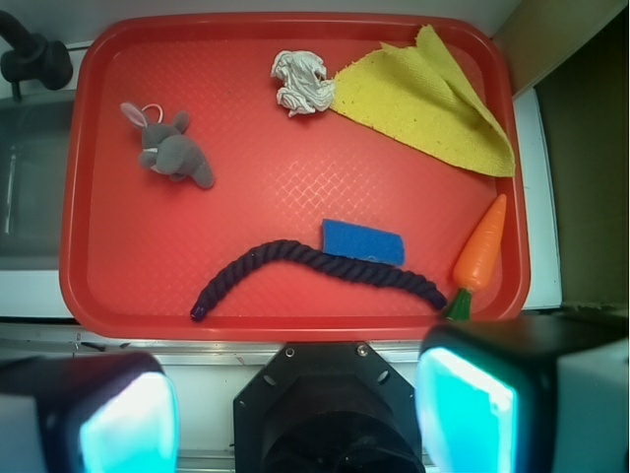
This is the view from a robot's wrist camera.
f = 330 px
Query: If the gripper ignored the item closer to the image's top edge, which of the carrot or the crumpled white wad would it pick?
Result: the carrot
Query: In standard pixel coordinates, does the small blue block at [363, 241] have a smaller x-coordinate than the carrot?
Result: yes
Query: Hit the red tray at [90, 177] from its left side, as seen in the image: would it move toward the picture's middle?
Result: yes
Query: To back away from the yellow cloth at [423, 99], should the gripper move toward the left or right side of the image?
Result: left
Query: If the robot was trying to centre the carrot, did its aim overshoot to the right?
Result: no
